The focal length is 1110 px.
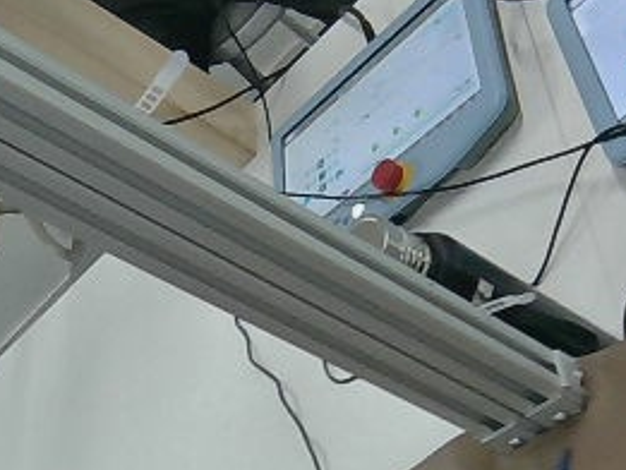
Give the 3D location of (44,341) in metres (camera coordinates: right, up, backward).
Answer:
(-0.391, -0.154, -1.588)

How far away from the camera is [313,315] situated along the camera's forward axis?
556 mm

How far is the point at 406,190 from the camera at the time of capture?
100.3cm

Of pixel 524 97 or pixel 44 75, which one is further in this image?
pixel 524 97

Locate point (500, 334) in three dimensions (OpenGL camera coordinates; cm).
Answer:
(10.1, -5.4, -60.6)

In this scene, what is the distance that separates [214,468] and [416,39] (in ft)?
1.52

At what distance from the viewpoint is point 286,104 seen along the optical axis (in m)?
1.29

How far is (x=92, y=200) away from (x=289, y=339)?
0.14 m

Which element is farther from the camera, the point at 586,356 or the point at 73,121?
the point at 586,356

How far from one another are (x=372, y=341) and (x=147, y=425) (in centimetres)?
71.9

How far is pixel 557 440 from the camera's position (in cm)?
64.2

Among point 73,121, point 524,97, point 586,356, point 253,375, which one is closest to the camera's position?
point 73,121

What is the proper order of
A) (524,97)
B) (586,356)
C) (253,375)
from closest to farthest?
(586,356) → (524,97) → (253,375)

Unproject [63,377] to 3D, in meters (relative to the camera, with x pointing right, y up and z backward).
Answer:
(-0.339, -0.193, -1.481)

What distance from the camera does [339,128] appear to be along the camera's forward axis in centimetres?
114.0

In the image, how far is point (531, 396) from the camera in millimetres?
628

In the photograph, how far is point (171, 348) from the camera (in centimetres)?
127.9

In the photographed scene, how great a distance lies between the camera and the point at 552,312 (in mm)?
704

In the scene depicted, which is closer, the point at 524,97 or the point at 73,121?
the point at 73,121

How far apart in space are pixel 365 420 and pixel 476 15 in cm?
37.7

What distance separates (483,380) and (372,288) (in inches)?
4.05

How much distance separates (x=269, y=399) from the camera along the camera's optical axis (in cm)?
107.8

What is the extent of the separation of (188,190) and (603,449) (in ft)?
0.94
